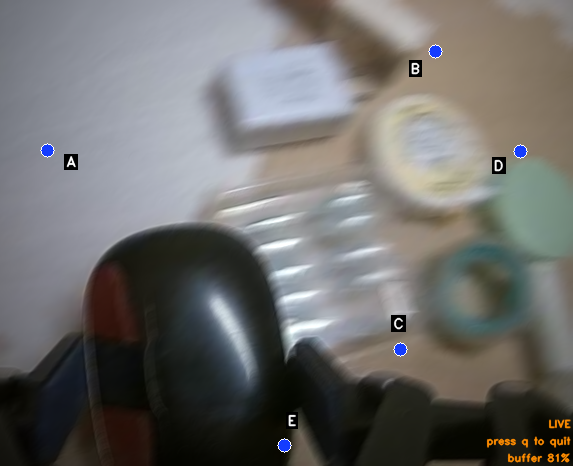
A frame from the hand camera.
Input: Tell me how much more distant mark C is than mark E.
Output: 9 centimetres
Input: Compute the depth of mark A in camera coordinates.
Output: 22 centimetres
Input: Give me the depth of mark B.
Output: 29 centimetres
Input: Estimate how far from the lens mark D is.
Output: 28 centimetres
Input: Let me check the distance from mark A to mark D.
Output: 22 centimetres
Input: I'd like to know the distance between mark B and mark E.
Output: 22 centimetres
